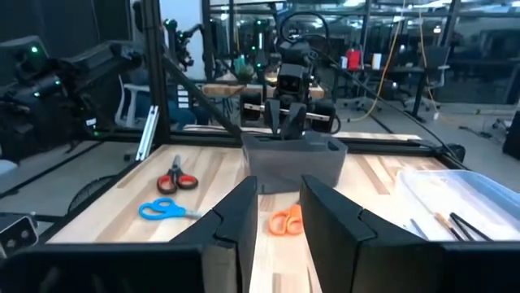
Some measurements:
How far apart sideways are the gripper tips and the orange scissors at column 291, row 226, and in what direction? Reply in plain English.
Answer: In the left-right direction, the orange scissors at column 291, row 226 is displaced from the claw by 41 mm right.
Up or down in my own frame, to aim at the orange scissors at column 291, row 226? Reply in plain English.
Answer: To face the orange scissors at column 291, row 226 head-on, the arm should shift in its camera frame down.
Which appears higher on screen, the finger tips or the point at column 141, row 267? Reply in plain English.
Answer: The finger tips are higher in the image.
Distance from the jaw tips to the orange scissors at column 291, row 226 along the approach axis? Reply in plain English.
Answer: Along the gripper's pointing direction, the orange scissors at column 291, row 226 lies ahead of the fingertips by 256 mm.
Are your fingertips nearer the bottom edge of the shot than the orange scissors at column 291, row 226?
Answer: No.
